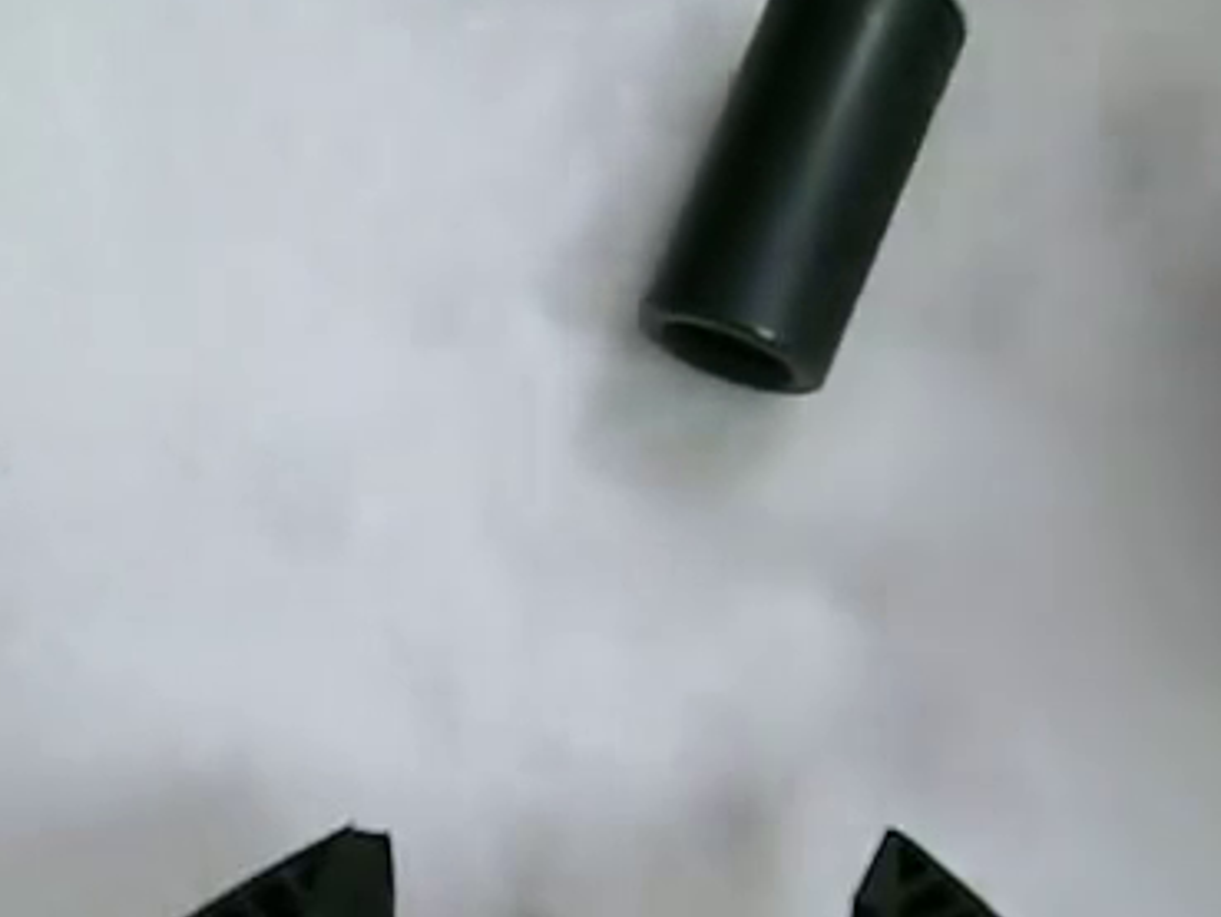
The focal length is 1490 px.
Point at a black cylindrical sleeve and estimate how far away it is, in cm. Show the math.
Position in the image: (802, 170)
Opposite edges: (716, 129), (896, 204)
Apparent span = sqrt((896 - 716)^2 + (204 - 129)^2) = 195 px
True span: about 1.7 cm
Distance = focal length * true span / apparent span = 1490 * 1.7 / 195 = 13.0 cm
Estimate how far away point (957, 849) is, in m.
0.136
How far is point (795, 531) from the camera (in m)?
0.142
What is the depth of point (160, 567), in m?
0.151
